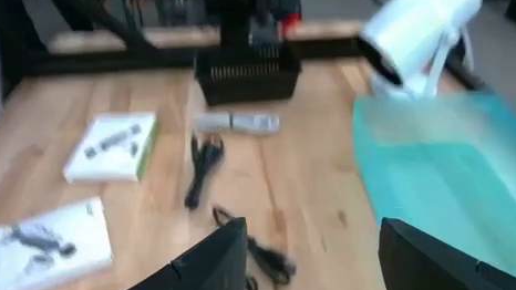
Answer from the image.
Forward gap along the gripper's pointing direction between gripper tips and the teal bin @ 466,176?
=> 11.9 in
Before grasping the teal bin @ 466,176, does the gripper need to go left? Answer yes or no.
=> No
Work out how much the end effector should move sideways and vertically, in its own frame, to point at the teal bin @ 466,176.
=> Right: 8.0 in, down: 3.8 in
